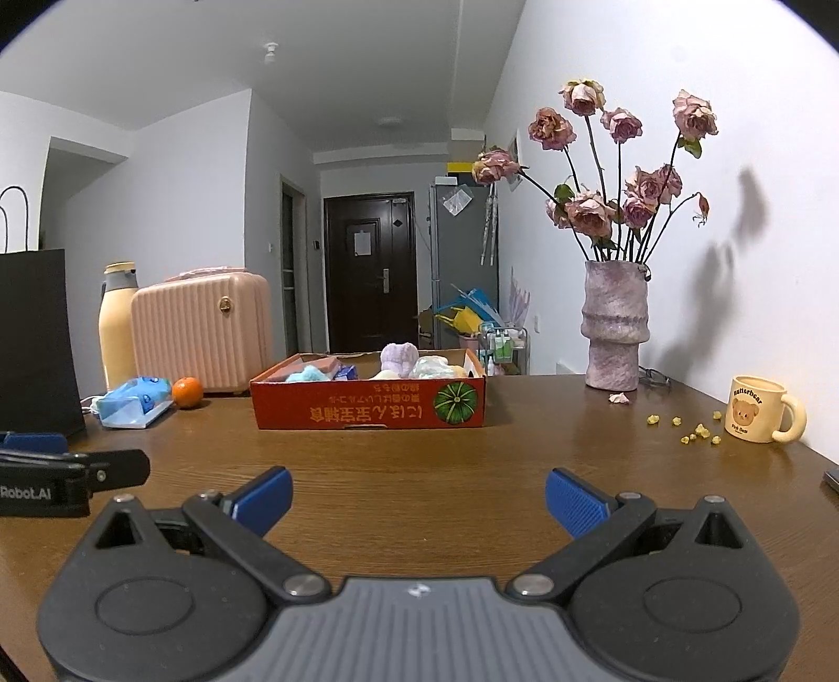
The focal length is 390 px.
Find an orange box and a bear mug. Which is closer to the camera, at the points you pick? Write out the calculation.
Orange box: at (362, 403), depth ~ 52.3 cm
Bear mug: at (750, 392), depth ~ 39.5 cm
Compare the depths: 39.5 < 52.3
Closer: bear mug
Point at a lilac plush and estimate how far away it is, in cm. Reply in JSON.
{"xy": [400, 358], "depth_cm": 56.9}
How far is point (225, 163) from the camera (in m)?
2.522
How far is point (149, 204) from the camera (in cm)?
256.3
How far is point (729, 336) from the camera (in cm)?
55.9
